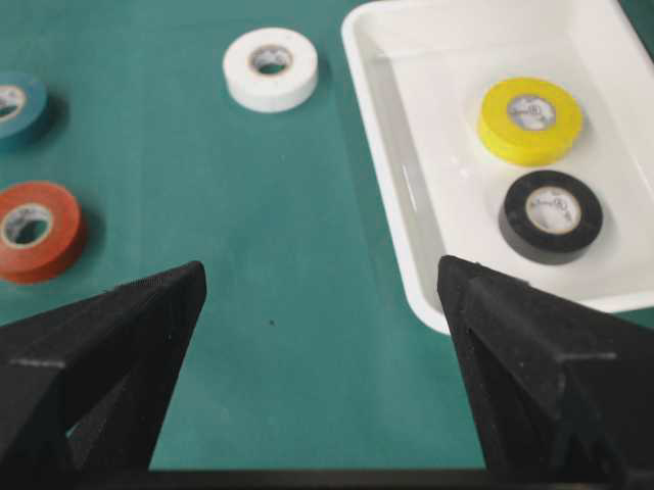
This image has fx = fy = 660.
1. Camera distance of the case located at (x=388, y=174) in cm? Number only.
43.6
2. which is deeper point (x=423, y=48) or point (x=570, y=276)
point (x=423, y=48)
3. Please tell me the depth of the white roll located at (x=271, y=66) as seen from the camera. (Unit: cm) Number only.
54.6
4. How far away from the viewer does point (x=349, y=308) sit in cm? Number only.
43.6
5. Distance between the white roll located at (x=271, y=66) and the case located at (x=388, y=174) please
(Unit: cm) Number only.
17.3
